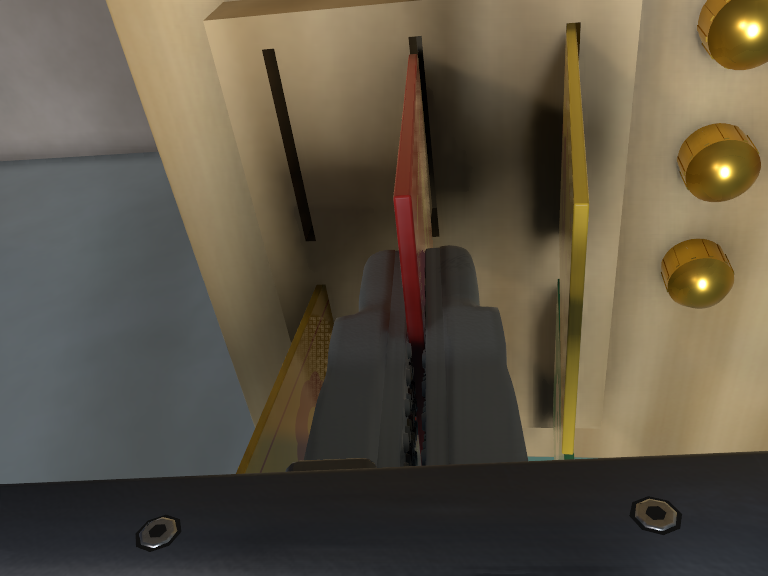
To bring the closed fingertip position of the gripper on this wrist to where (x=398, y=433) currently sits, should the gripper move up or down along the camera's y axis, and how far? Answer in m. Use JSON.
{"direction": "down", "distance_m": 0.022}

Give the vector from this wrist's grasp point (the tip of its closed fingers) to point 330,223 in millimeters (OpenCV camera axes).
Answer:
(-30, -25, 110)

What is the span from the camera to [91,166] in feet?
3.827

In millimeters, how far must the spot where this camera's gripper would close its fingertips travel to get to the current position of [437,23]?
102

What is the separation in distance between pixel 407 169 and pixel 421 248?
2.2 cm

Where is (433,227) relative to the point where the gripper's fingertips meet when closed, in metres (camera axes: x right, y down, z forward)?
(0.011, -0.024, 0.113)

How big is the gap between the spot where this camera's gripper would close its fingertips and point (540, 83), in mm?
103

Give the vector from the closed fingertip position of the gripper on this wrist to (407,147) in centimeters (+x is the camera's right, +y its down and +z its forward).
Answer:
(-0.4, -2.7, -2.7)

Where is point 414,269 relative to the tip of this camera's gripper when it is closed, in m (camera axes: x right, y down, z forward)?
(-0.004, -0.003, -0.044)

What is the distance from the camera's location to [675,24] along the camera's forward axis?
0.233m

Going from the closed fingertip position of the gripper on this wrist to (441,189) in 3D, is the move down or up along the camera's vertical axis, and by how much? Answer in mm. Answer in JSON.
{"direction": "up", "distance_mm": 36}

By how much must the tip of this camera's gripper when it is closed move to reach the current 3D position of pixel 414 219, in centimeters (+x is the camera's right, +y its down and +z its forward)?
(-0.4, -1.1, -4.5)

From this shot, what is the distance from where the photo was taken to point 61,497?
3.09 inches

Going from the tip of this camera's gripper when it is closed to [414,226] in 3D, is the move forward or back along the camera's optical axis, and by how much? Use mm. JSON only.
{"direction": "back", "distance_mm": 47}

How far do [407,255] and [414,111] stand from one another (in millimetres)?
56

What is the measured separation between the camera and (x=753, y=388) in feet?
1.075

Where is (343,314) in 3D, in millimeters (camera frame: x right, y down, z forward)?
(-18, 12, 302)

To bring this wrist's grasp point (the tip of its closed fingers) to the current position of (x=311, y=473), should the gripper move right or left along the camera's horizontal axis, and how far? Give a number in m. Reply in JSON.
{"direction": "left", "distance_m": 0.017}

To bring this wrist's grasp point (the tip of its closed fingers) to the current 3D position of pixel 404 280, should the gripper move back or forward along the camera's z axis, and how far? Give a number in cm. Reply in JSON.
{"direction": "back", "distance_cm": 4.3}
